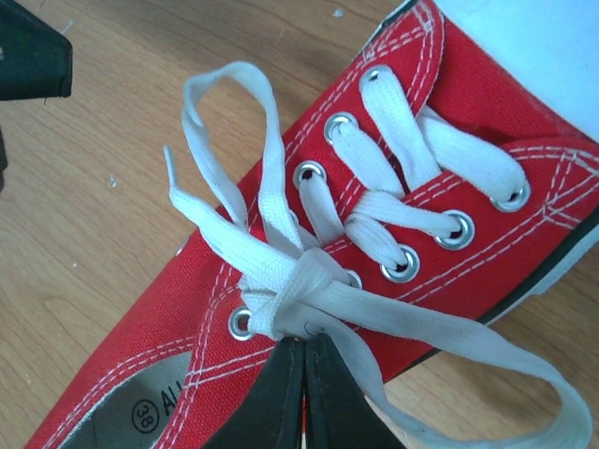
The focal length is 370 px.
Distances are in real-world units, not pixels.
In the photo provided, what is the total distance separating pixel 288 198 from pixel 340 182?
16mm

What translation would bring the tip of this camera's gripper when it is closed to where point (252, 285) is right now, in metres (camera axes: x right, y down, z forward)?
(-0.014, -0.017, 0.003)

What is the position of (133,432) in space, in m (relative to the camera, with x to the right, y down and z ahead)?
(-0.065, 0.081, 0.141)

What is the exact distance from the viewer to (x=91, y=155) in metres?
0.20

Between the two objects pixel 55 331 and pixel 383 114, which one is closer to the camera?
pixel 383 114

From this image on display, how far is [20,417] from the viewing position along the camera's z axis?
199mm

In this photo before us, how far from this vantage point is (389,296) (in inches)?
3.64

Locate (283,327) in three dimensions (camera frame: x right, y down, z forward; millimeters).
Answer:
(-4, 25, 87)

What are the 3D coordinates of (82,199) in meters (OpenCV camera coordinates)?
(-0.117, -0.013, 0.197)

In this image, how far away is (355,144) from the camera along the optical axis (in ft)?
0.33

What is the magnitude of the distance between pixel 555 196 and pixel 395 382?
0.277 ft

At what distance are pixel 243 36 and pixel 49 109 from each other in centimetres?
12.9

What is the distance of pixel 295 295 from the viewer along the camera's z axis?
0.282ft

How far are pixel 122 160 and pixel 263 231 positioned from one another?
0.408ft

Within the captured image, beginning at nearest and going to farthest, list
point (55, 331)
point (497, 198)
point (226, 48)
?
point (497, 198) < point (226, 48) < point (55, 331)

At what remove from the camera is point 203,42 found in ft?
0.58

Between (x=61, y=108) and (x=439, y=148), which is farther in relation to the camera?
(x=61, y=108)

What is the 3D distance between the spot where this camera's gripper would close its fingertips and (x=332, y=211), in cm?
3.9

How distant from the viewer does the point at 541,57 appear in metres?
0.09

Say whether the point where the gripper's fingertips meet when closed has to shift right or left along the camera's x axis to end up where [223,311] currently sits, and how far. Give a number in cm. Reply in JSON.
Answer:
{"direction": "left", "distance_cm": 2.3}

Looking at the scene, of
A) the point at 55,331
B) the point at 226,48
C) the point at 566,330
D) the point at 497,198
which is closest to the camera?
the point at 497,198

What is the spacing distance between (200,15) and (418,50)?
12.8cm

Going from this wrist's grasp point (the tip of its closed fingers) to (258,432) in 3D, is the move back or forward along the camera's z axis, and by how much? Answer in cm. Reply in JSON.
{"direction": "back", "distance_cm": 4.4}

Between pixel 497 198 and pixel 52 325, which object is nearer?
pixel 497 198

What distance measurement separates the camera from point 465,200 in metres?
0.09

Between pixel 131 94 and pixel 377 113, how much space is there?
148mm

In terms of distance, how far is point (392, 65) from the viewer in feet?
0.33
